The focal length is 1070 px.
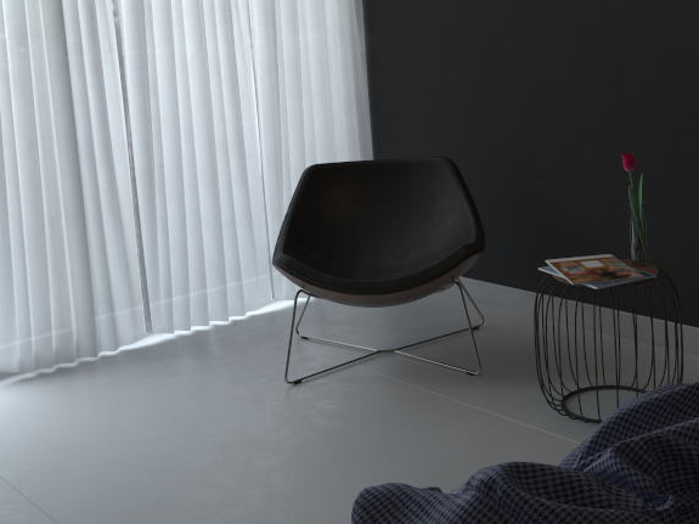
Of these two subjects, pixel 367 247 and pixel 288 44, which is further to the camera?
pixel 288 44

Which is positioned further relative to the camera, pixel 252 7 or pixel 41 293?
pixel 252 7

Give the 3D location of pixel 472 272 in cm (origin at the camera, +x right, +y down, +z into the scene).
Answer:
(53, 5, 467)

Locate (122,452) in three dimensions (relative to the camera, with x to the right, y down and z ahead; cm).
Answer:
(-69, 58, 338)

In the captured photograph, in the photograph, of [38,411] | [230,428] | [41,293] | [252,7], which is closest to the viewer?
[230,428]

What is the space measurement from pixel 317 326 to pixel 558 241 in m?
1.06

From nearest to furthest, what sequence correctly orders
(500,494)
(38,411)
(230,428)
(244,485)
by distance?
(500,494) < (244,485) < (230,428) < (38,411)

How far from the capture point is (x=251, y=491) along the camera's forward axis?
3.04m

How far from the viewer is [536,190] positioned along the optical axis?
4265 mm

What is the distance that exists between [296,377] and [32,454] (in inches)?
37.3

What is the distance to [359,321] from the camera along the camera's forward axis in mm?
4540

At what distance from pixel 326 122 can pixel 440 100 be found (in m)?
0.56

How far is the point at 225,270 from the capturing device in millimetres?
4611

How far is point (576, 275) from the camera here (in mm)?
3252

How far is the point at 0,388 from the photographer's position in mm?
4066

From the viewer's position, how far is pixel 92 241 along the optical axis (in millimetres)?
4277

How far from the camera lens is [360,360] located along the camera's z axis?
4050mm

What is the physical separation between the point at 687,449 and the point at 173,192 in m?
3.18

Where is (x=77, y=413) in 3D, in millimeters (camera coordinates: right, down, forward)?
(-922, 510, 3744)

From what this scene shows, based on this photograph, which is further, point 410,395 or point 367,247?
point 367,247

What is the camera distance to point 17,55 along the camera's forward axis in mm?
3962

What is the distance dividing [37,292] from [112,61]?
3.06ft

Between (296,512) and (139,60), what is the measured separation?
209 cm
